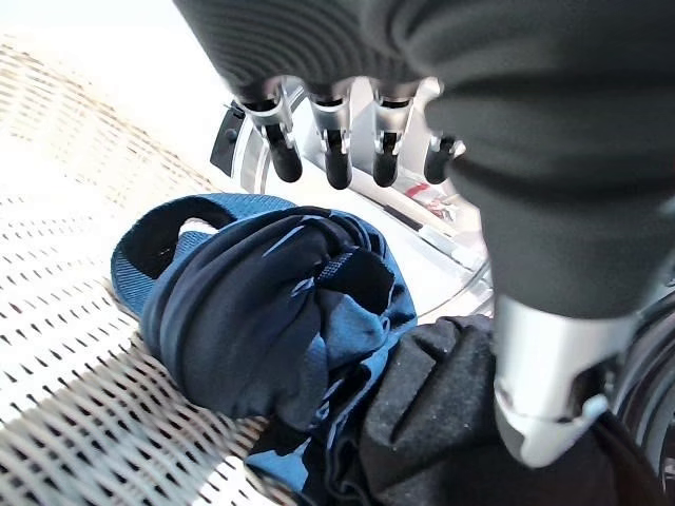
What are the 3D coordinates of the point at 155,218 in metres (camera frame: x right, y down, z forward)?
(-0.098, -0.028, 0.172)

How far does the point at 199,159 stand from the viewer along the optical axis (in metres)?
0.233

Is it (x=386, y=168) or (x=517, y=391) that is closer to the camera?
(x=517, y=391)

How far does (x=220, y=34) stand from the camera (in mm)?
73

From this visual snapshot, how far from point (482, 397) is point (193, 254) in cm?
12.7

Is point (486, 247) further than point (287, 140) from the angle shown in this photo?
No

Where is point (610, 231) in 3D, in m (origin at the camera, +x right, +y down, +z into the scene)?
(0.040, -0.006, 0.050)

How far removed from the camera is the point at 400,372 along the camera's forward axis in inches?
4.97

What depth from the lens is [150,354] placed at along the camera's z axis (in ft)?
0.496

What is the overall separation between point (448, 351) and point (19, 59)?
29.1 cm

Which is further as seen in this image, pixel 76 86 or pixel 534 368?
pixel 76 86

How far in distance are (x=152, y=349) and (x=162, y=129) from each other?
0.163 metres

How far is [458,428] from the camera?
0.368 ft

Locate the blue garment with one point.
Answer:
(263, 316)

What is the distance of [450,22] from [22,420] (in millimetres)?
153

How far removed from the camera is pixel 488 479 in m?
0.108

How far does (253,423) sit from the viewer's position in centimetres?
15.9

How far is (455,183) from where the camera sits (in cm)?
6.4
